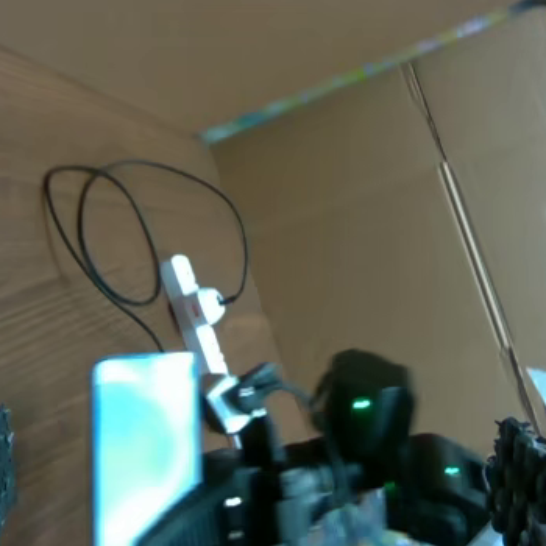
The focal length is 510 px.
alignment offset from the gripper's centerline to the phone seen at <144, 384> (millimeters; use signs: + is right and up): -75, -141
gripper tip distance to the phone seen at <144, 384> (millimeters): 251
